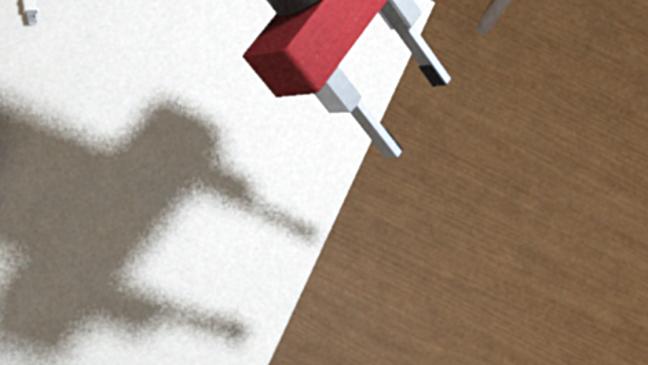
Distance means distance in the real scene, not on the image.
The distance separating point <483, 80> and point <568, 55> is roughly 0.19 m.
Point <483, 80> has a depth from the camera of 2.05 m.
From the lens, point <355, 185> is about 1.94 m away.
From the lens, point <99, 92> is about 1.01 m away.
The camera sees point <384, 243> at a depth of 1.92 m.
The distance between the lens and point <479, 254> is 1.95 m.
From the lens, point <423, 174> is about 1.97 m away.
